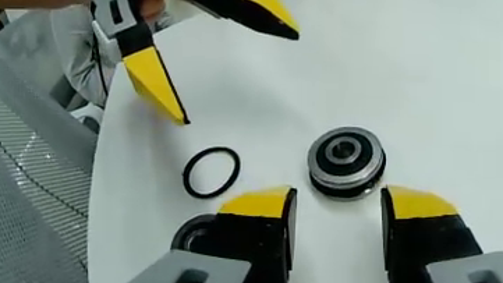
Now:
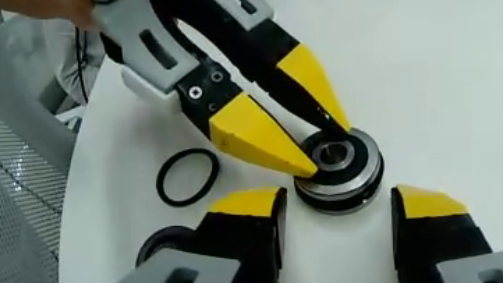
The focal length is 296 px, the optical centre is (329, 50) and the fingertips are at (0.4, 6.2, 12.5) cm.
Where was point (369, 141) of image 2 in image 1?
[374, 139]
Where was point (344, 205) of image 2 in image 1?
[352, 193]
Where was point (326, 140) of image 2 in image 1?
[337, 137]
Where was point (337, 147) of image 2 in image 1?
[347, 143]
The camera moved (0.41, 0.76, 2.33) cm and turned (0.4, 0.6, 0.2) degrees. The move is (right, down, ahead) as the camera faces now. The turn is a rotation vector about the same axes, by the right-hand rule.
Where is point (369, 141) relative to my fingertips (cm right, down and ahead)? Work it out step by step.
Match in image 1: (374, 139)
Lens distortion: small
Without the rotation = (374, 139) rotated by (-0.4, -0.6, -0.2) degrees = (371, 141)
Shift in x = 371 - 369 = 2 px, too small to triangulate
Depth by eye ≈ 13.2 cm
Right of the camera ≈ 1.9 cm
Down from the camera ≈ 4.2 cm
From the fingertips = (right, down, depth) - fingertips = (1.9, 4.2, 13.2) - (0.4, 6.2, 12.5) = (1.5, -2.0, 0.7) cm
Between the fingers? no
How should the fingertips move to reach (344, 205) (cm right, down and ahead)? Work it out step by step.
Match in image 1: (352, 193)
Lens distortion: significant, but it mostly cancels in the depth
Without the rotation = (352, 193) rotated by (-0.4, -0.6, -0.2) degrees = (349, 195)
Shift in y = 195 - 205 = -10 px
Pixels from centre = 195 - 50 = 145 px
Depth = (focal length * move down - pixels from centre * move ahead) / shift = (296 * 0.76 - 145 * 2.33) / (-10) = (224.96 - 337.85) / (-10) = -112.89 / (-10) = 11.3 cm
Right of the camera ≈ 0.7 cm
Down from the camera ≈ 6.5 cm
From the fingertips = (right, down, depth) - fingertips = (0.7, 6.5, 11.3) - (0.4, 6.2, 12.5) = (0.3, 0.3, -1.2) cm
Between the fingers? yes
